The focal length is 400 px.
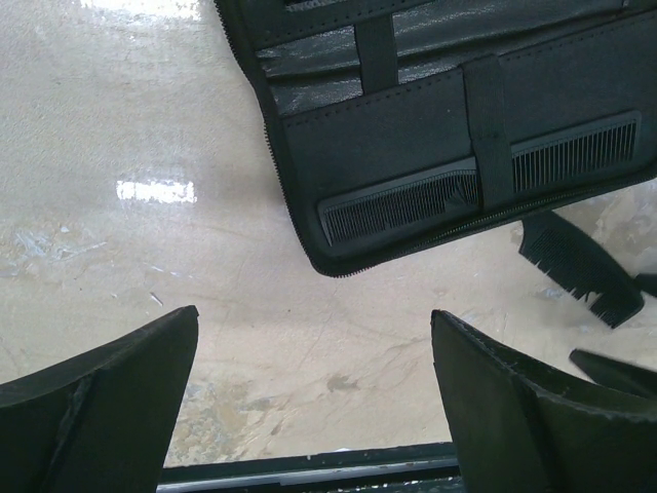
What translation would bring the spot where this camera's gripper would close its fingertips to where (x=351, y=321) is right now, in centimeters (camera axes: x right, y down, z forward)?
(1.9, 2.2, 11.0)

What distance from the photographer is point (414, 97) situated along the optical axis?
19.5 cm

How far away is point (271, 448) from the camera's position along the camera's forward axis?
29.6cm

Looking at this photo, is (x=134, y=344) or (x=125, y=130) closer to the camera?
(x=134, y=344)

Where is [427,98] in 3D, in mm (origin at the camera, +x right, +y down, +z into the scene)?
(46, -75, 197)

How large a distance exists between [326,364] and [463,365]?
170mm

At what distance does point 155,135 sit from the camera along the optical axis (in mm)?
192

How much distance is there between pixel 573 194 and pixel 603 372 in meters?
0.108

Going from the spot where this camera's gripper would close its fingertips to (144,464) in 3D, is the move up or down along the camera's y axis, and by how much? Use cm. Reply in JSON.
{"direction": "down", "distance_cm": 3.3}

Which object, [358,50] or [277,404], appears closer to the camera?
[358,50]

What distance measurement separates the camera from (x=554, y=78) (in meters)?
0.202

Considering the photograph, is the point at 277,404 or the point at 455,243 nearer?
the point at 455,243

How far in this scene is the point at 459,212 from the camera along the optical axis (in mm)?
225

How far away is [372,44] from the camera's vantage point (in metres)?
0.181

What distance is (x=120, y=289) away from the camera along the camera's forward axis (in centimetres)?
22.3

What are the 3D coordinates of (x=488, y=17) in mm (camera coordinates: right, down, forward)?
(71, -107, 183)

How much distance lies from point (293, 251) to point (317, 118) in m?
0.076

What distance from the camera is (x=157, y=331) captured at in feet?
0.374

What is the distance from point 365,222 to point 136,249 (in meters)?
0.125

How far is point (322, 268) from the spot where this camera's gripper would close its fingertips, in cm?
7.3

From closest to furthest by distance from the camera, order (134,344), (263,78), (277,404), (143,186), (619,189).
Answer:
(134,344)
(263,78)
(143,186)
(619,189)
(277,404)

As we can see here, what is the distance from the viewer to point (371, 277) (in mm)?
246

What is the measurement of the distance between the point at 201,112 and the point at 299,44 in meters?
0.056

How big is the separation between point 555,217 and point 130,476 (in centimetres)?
25.2

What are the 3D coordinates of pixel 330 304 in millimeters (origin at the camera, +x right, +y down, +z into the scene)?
(-3, 34, 250)

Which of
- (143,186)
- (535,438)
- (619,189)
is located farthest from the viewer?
(619,189)

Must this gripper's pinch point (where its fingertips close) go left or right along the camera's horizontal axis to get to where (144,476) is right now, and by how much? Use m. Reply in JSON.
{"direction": "left", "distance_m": 0.043}
